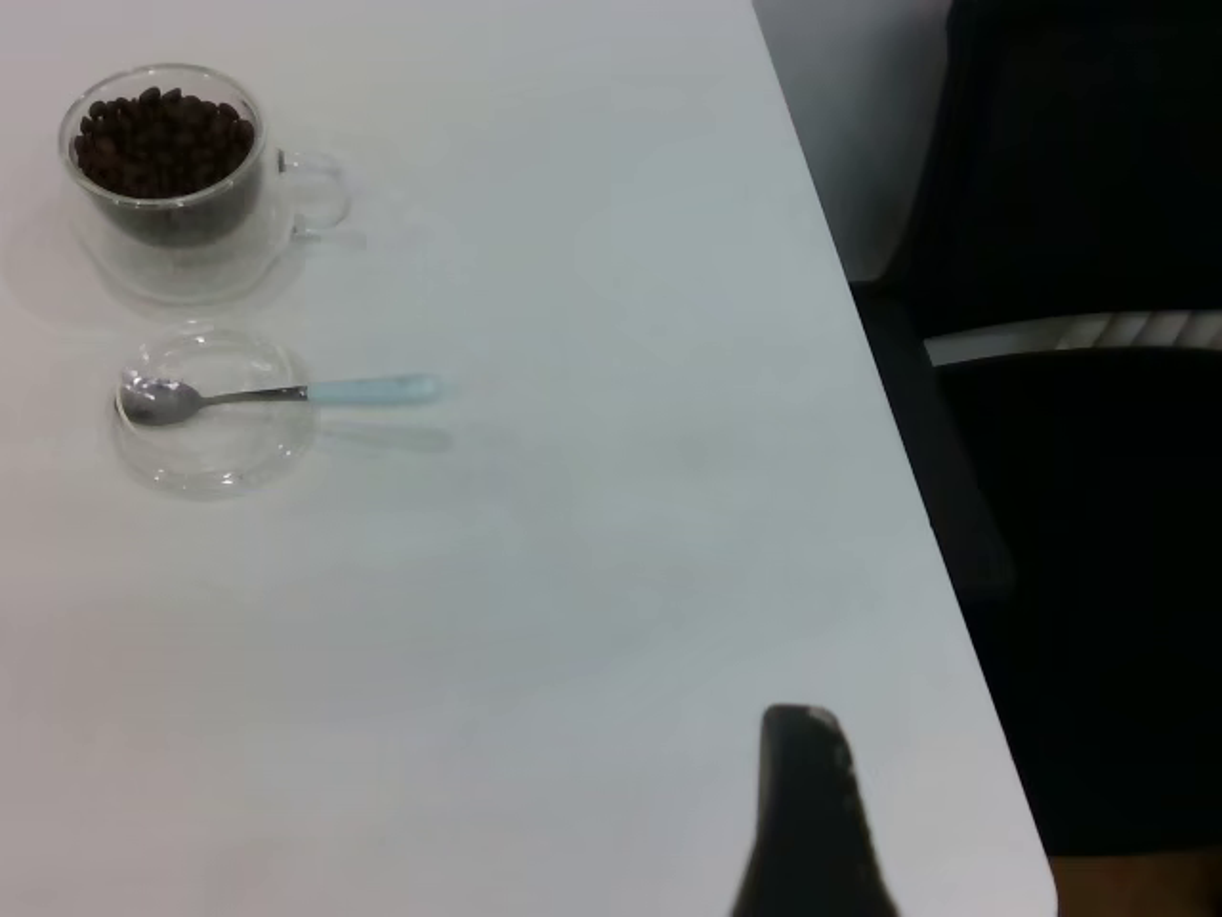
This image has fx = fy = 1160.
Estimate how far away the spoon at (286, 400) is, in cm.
51.1
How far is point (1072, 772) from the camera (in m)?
0.75
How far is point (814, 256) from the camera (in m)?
0.62
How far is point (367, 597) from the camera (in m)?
0.49
